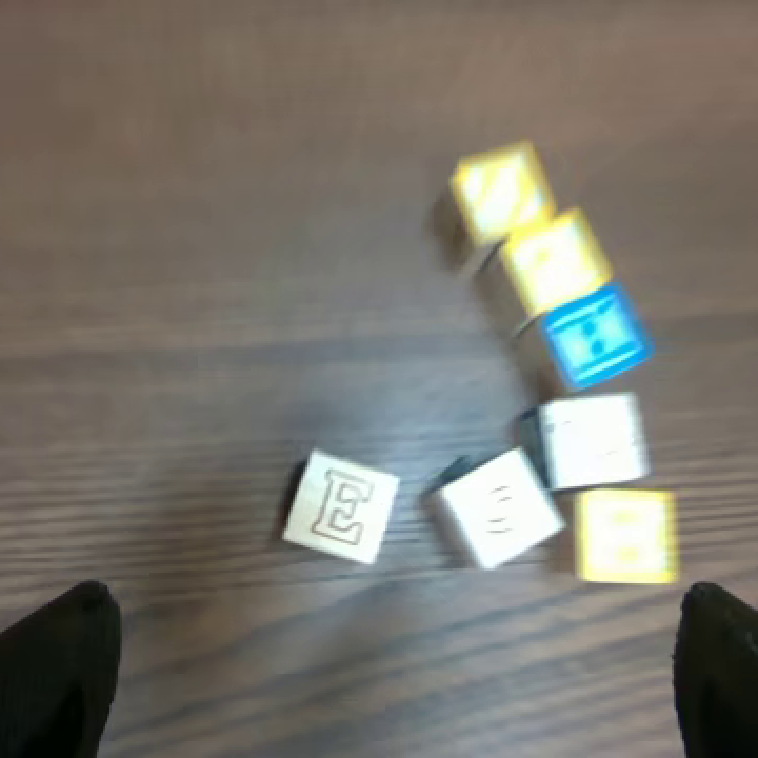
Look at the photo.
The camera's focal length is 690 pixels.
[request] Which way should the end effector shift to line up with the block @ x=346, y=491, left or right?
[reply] Left, no doubt.
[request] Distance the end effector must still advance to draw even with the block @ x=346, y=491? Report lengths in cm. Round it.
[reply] 11 centimeters ahead.
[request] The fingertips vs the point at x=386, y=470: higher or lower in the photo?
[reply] The fingertips are lower in the photo.
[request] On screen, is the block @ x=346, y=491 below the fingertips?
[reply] No.
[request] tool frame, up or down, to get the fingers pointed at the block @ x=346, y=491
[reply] You'd move down.
